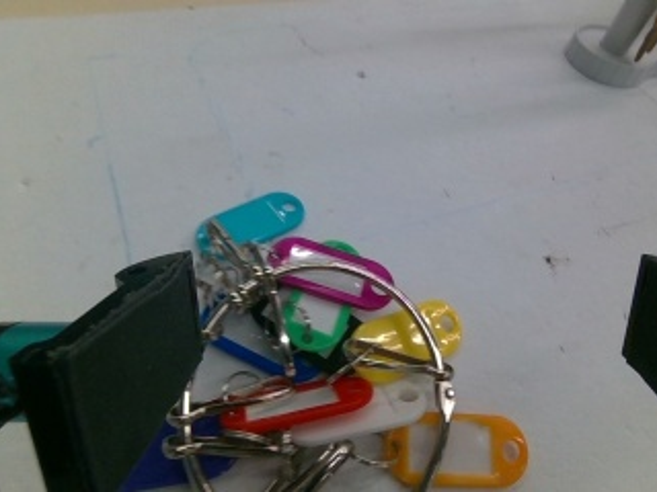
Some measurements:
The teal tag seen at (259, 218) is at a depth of 19.6 centimetres.
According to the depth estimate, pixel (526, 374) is 16.5 centimetres from the camera.
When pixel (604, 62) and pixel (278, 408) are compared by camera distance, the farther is pixel (604, 62).
